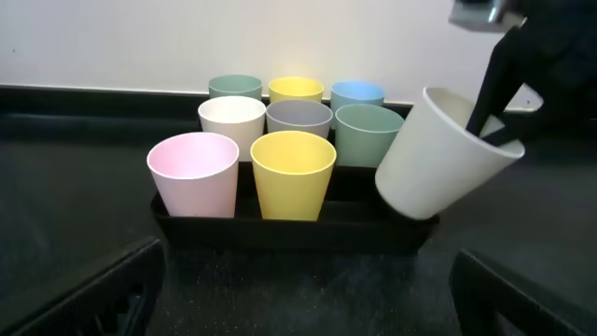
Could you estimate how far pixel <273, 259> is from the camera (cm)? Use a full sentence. The distance between the lens and pixel <273, 259> is 29.5 centimeters.
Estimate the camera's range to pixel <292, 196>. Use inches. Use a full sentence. Measured from the camera, pixel <292, 196> is 10.3 inches away.
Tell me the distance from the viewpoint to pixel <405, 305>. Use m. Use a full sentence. The distance from the camera to pixel <405, 305> is 0.264 meters.
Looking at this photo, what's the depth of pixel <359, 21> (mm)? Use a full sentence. In this image, the depth of pixel <359, 21> is roughly 437 millimeters.
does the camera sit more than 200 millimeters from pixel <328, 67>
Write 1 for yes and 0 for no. 1
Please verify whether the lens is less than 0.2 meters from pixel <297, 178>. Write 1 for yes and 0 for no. 0
